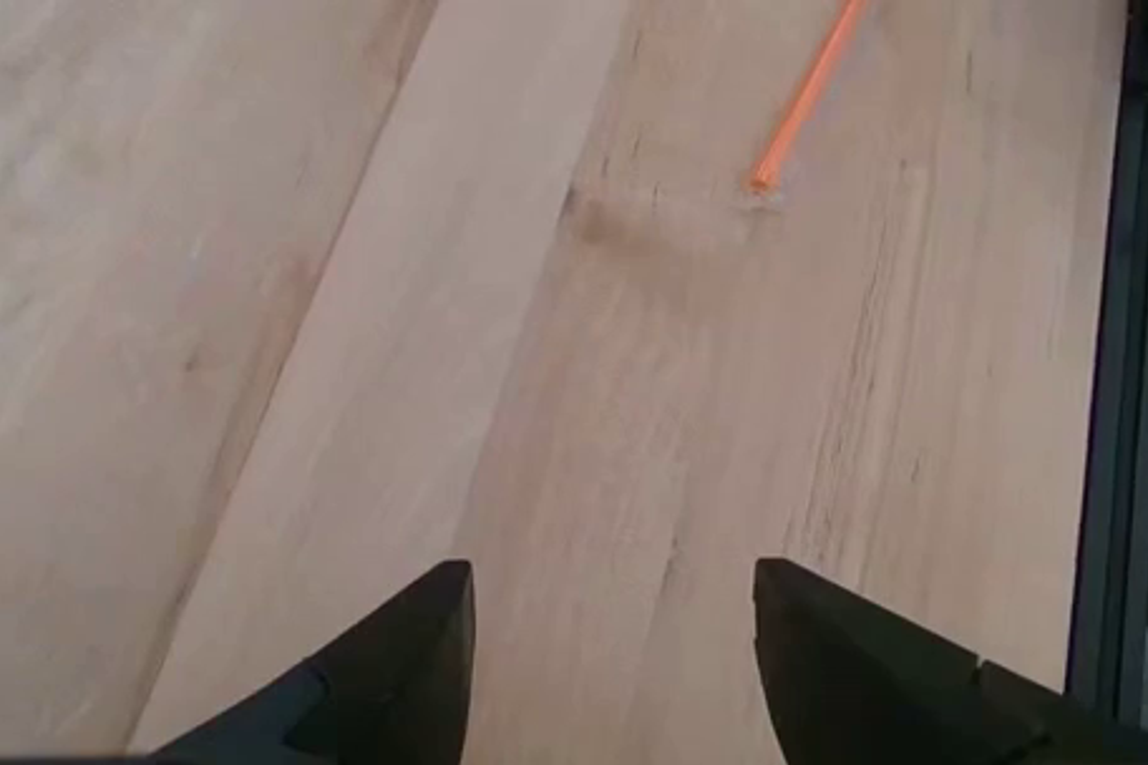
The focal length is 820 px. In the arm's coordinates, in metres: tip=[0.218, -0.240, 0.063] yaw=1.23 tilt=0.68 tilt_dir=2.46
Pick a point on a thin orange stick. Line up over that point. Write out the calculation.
Thin orange stick: pixel (766, 177)
Where the gripper would land: (511, 639)
Error right in the picture ~ 0.065 m
Error up in the picture ~ 0.119 m
Picture right, in the arm's axes = (cos(yaw), sin(yaw)) = (cos(1.23), sin(1.23)) = (0.334, 0.942)
Picture up, in the arm's axes = (-sin(yaw), cos(yaw)) = (-0.942, 0.334)
Move = error right * picture right + error up * picture up = 0.065 * (0.334, 0.942) + 0.119 * (-0.942, 0.334) = (-0.090, 0.101) m
Target = tip + move = (0.218, -0.240) + (-0.090, 0.101) = (0.128, -0.139) m
Distance to move = sqrt((-0.090)**2 + 0.101**2) = 0.135 m
Lined up already (within 0.02 m)? 0.135 >= 0.02, so no
